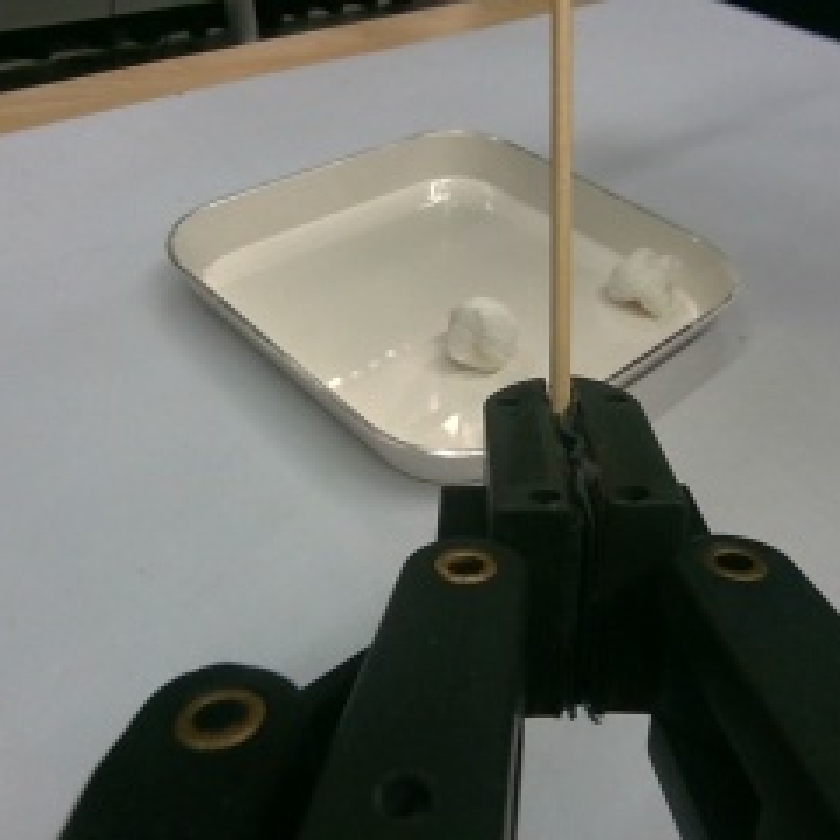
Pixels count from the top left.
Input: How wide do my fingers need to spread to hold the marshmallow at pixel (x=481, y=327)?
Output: ~0.020 meters
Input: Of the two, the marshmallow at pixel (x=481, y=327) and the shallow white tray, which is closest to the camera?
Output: the marshmallow
